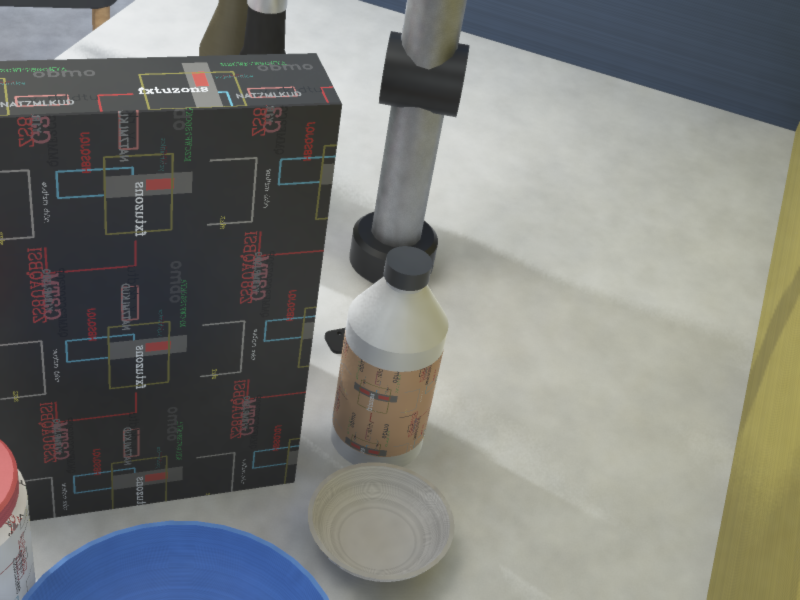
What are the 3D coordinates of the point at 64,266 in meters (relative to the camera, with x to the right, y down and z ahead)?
(-0.181, -0.018, 0.625)

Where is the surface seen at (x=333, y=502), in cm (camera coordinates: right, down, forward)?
(-4.5, 13.6, 78.0)

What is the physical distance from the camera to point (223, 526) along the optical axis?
681mm

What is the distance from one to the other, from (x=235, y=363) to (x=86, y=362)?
0.293 ft

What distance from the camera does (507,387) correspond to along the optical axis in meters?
0.909

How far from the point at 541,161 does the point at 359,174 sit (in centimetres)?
19.3

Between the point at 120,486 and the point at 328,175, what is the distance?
262 mm

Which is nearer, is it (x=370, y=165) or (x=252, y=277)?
(x=252, y=277)

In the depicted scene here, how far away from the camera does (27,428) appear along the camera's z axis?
694mm

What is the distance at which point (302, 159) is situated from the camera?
0.627 meters

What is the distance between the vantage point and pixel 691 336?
0.990 meters

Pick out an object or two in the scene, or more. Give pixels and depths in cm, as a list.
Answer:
- bottle (389,364): 75.7 cm

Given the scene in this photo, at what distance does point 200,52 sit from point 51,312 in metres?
0.387

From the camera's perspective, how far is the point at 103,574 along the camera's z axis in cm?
67.1

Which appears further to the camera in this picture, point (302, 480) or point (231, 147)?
point (302, 480)

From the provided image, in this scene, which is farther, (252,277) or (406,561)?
(406,561)

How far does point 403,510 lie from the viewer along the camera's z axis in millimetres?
792

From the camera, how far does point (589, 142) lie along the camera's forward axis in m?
1.212
